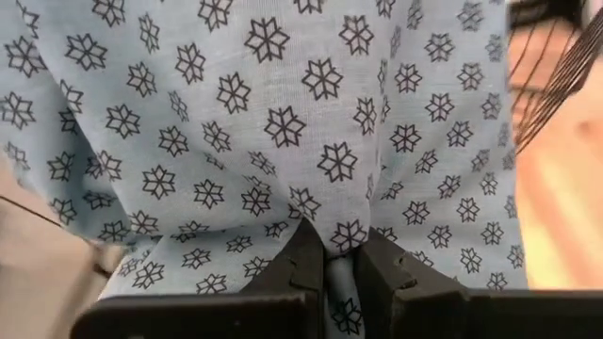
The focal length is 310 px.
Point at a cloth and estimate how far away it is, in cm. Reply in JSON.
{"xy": [214, 119], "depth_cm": 8.6}
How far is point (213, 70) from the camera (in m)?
0.081
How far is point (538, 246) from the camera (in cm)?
32.3
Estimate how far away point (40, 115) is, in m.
0.097
